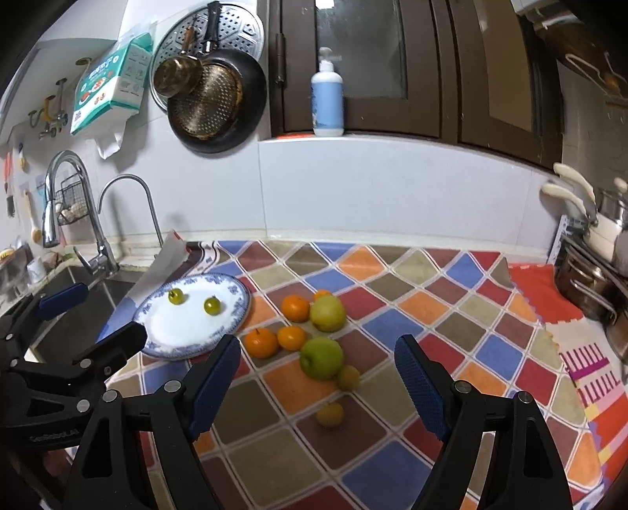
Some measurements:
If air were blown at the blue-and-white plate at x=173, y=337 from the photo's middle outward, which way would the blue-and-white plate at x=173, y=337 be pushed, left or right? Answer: left
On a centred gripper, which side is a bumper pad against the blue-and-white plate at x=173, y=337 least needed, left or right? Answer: right
